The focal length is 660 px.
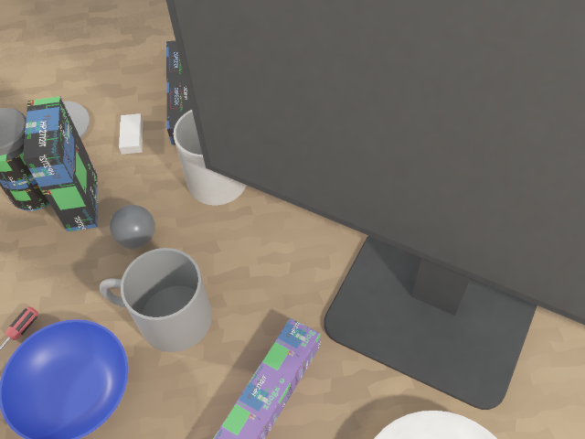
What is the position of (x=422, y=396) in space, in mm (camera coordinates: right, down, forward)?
(146, 198, 736)

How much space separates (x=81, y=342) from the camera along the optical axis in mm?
771

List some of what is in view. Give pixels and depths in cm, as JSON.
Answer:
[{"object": "ball", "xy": [132, 227], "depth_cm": 81.1}, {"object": "mug", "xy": [164, 294], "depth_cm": 81.1}, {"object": "box", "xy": [60, 163], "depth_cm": 75.5}, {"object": "screwdriver", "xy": [20, 325], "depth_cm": 78.1}]

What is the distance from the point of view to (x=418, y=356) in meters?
0.75

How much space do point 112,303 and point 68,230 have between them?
148 mm

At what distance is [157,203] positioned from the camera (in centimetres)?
89.1

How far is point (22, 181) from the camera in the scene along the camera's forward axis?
832mm

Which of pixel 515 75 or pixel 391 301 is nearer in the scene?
pixel 515 75

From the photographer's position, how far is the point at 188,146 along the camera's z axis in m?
0.88

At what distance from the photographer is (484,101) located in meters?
0.48

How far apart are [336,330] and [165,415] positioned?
0.22 m

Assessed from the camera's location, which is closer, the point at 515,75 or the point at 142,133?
the point at 515,75

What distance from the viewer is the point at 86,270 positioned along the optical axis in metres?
0.84

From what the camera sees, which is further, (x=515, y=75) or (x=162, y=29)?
(x=162, y=29)

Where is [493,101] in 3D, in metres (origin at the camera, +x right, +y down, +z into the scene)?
(0.146, -0.086, 0.480)

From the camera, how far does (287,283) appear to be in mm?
818

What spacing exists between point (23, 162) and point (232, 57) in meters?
0.37

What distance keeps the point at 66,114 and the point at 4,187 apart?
0.14 metres
